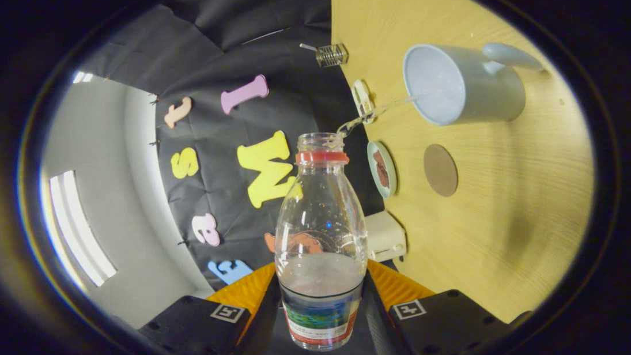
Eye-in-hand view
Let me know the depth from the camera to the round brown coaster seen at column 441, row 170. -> 24.8 cm
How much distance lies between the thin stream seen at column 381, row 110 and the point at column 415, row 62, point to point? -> 36.4 cm
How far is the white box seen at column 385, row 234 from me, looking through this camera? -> 50.0 cm
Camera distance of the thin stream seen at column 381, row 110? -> 43.5 cm
